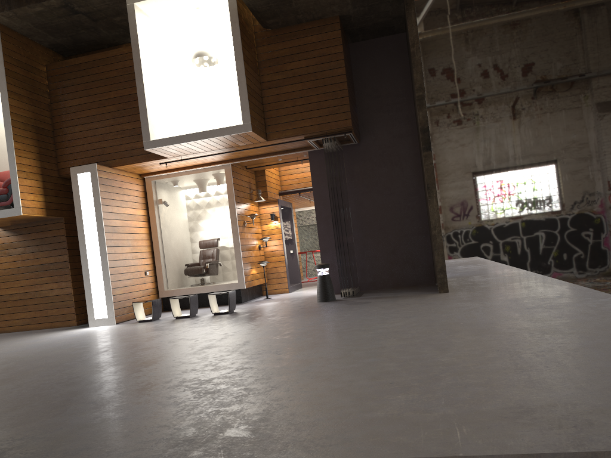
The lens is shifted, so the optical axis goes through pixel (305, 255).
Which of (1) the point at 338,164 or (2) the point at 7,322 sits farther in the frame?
(2) the point at 7,322

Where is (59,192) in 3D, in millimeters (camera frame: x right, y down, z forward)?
(-4981, -1277, 10695)

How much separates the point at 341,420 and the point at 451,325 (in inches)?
115

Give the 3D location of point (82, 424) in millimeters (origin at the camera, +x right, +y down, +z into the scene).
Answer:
(-1407, 1071, 3337)

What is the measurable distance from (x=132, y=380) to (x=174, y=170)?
755cm

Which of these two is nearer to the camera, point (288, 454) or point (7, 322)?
point (288, 454)

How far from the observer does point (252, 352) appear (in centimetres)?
521

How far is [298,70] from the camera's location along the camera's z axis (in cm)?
964

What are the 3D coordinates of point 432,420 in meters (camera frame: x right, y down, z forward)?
(0.64, 0.83, 2.65)

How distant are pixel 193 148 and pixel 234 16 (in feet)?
7.73

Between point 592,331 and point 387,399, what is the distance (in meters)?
2.23

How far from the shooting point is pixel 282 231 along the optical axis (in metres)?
12.9

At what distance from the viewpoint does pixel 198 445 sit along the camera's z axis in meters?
2.70

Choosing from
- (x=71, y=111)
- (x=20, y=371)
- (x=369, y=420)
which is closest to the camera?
(x=369, y=420)

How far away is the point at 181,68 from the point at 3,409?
8.57 metres

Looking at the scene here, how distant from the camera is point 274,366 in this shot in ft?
14.5

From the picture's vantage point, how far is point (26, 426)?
3457mm

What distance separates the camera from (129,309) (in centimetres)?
1056

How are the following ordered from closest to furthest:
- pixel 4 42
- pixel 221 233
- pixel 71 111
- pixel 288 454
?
pixel 288 454 → pixel 4 42 → pixel 71 111 → pixel 221 233

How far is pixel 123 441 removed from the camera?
9.52 feet

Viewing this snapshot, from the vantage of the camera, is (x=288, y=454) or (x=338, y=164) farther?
(x=338, y=164)

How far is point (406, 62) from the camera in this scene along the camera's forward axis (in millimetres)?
10598

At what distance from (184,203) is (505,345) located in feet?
34.1
